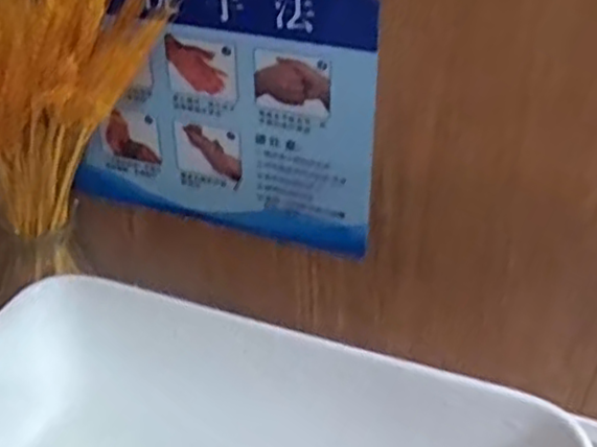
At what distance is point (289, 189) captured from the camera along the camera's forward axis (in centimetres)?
54.3

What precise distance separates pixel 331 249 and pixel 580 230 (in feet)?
0.557

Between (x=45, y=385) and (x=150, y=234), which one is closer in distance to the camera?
(x=45, y=385)

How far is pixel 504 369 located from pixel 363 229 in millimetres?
141

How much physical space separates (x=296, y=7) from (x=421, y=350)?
265 mm

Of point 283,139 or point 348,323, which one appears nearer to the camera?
point 283,139

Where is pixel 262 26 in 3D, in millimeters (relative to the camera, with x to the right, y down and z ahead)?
(-23, -125, 477)

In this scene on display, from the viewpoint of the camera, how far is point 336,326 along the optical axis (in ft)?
1.935

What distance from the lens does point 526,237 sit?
1.634 feet

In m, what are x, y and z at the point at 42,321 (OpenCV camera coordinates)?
(-0.173, 0.065, 0.525)

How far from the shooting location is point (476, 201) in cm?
49.1

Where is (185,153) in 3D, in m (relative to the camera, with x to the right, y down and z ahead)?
(-0.083, -0.052, 0.559)

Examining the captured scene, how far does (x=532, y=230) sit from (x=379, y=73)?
0.466 feet

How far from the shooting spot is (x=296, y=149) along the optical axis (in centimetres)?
52.2

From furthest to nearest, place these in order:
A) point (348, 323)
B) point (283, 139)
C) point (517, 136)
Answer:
point (348, 323), point (283, 139), point (517, 136)

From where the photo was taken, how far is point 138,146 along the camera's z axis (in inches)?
22.49

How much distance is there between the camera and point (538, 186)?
47.4 cm

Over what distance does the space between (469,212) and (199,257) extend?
221mm

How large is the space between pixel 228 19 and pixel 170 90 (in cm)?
7.7

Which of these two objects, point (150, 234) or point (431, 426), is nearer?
point (431, 426)

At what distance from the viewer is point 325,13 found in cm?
45.4

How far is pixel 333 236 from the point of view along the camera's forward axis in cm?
55.0

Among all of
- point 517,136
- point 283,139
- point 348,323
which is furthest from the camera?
point 348,323
